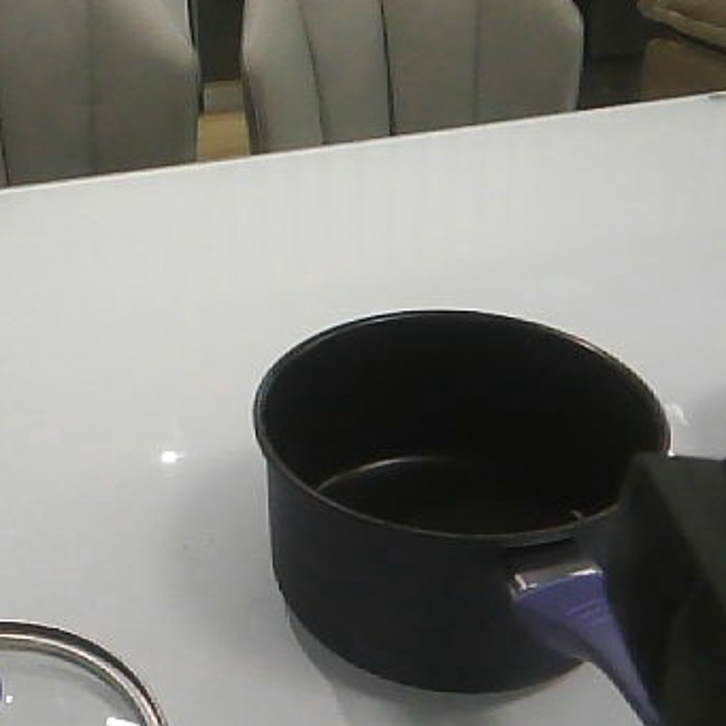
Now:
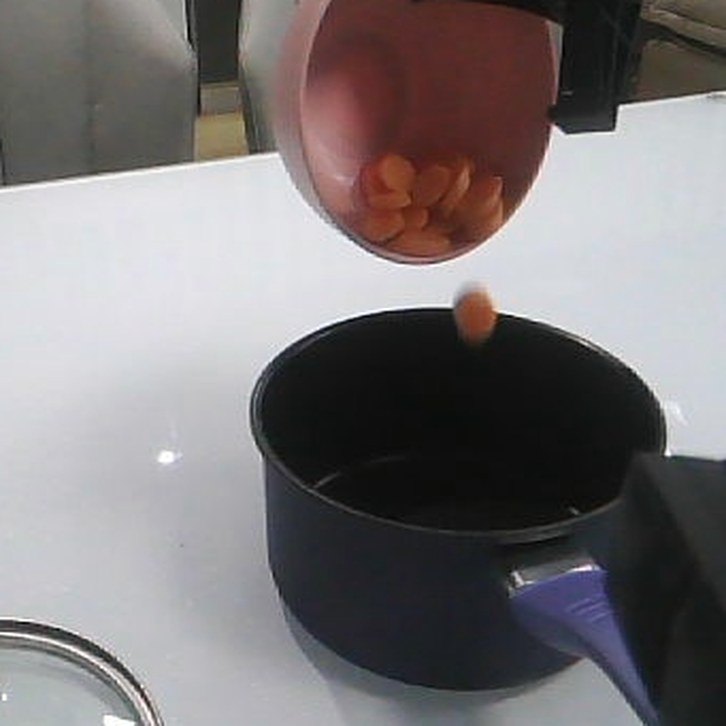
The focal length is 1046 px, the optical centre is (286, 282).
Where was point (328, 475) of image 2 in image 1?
[332, 477]
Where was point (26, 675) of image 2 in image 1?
[31, 678]
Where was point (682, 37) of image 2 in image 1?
[685, 36]
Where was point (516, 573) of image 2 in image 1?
[518, 576]
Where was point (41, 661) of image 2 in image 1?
[45, 663]
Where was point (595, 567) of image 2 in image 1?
[597, 570]
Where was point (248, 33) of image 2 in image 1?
[250, 31]
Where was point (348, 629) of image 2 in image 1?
[350, 631]
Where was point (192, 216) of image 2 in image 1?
[195, 216]
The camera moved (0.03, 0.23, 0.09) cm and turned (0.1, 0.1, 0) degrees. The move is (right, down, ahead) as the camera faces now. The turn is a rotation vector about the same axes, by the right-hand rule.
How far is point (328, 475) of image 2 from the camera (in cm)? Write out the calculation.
Same point in image 1: (332, 477)
Lens distortion: small
Without the rotation = (332, 477) rotated by (-0.1, -0.1, 0) degrees = (330, 479)
Shift in y = 479 - 475 = 4 px, too small to triangulate
Depth ~ 52.8 cm
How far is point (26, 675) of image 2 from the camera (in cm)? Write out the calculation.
Same point in image 1: (31, 678)
Lens distortion: small
Without the rotation = (31, 678) rotated by (-0.1, -0.1, 0) degrees = (29, 680)
Shift in y = 680 - 675 = 5 px, too small to triangulate
Depth ~ 43.2 cm
